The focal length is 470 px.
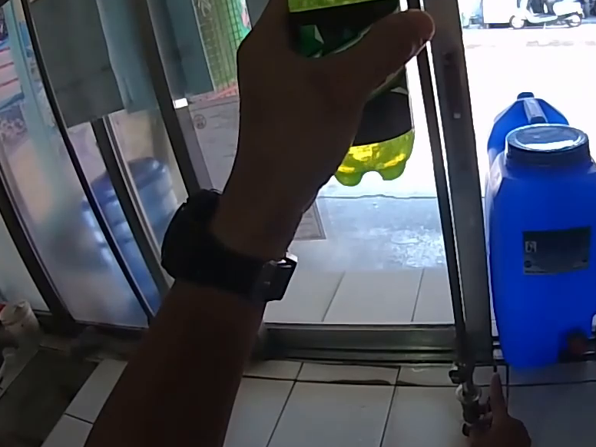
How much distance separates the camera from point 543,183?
1.868ft

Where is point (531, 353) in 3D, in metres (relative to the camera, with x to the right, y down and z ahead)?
(0.379, 0.220, 0.694)

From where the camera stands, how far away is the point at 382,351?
882 mm

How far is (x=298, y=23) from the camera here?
0.215 meters

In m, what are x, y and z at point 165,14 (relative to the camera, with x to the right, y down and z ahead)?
(-0.230, -0.332, 0.699)

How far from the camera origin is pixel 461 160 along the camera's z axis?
0.662 meters

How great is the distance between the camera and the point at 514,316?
0.680 metres

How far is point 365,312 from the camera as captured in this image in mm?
1021

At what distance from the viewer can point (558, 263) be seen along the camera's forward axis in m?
0.594

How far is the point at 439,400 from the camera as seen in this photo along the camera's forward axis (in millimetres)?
752

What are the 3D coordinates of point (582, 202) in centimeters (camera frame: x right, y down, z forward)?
(38.6, -3.0, 56.2)

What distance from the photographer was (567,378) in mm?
694
